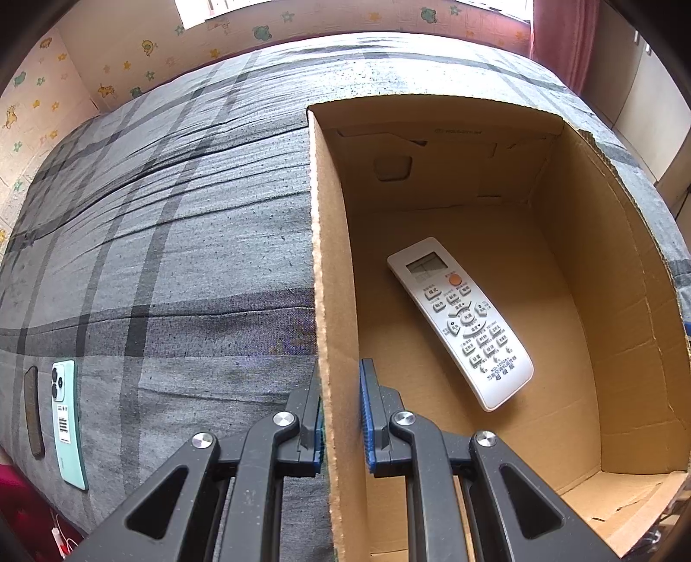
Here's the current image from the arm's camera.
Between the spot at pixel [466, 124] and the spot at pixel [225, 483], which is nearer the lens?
spot at pixel [225, 483]
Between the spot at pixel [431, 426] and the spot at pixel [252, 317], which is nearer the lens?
spot at pixel [431, 426]
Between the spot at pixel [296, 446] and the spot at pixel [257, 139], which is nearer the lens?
spot at pixel [296, 446]
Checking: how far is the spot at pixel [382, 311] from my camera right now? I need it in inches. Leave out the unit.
7.5
